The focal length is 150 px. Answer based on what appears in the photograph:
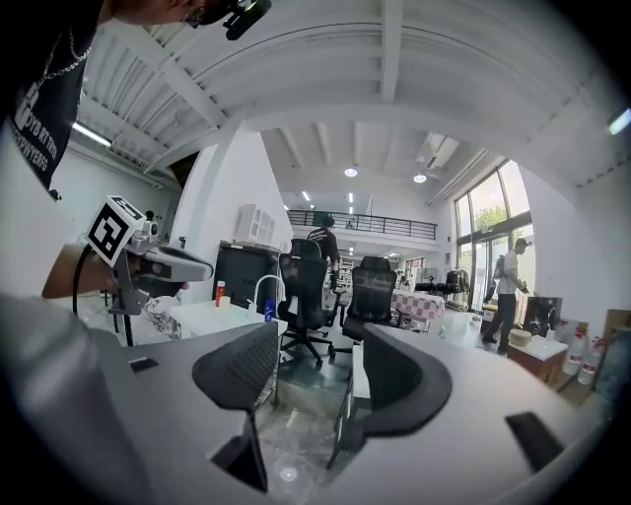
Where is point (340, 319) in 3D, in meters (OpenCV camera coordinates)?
(0.232, 0.695, 1.436)

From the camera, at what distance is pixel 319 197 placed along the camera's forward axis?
7391 millimetres

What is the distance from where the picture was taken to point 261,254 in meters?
1.35

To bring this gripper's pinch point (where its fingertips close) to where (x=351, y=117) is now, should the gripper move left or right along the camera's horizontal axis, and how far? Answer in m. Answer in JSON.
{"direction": "right", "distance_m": 0.331}

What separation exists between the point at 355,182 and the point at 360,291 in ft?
22.09

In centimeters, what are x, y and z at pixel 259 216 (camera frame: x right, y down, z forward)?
(-118.3, -70.7, 287.9)

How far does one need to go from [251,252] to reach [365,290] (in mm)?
1272

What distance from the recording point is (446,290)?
12.666ft

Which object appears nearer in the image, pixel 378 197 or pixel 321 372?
pixel 321 372

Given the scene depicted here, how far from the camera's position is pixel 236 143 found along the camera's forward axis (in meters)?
1.24

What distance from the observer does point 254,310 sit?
1.02 meters

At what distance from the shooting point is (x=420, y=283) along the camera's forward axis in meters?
4.74

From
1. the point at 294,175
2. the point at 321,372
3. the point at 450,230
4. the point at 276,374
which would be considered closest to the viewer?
the point at 276,374

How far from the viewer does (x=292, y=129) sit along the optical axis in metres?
5.26

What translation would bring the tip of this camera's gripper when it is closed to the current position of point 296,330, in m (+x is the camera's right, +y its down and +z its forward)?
(-0.195, 0.695, 1.185)

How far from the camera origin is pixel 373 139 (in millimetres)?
4947

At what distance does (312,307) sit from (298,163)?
24.758 feet

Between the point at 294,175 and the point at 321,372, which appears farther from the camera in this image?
the point at 294,175

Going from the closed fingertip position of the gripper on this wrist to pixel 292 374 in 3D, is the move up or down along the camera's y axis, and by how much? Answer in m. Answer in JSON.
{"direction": "down", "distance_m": 0.985}

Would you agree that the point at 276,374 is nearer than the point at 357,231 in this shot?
Yes

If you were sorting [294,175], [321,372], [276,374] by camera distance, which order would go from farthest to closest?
[294,175]
[321,372]
[276,374]

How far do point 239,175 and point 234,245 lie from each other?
6.238 ft

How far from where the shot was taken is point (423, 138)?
3.98 metres

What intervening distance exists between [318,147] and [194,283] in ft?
23.76

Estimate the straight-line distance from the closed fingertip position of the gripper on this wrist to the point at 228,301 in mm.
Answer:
1274

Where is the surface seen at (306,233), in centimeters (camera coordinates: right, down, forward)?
(-57.2, -87.2, 718.7)

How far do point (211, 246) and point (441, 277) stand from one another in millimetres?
7112
